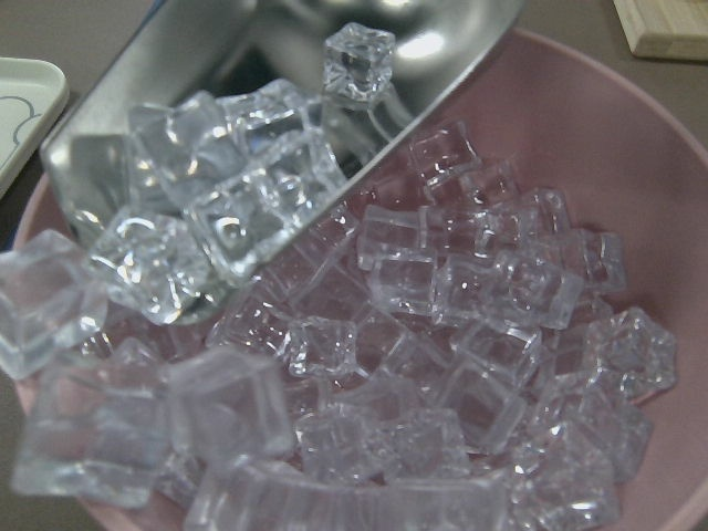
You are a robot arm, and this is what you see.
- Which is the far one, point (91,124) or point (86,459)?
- point (91,124)
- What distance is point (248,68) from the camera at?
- 15.2 cm
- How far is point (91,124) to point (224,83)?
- 4.0 cm
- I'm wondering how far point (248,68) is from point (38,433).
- 10.9 cm
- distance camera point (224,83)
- 15.1 cm
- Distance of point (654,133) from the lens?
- 18.5 cm
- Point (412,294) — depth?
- 20.2 cm
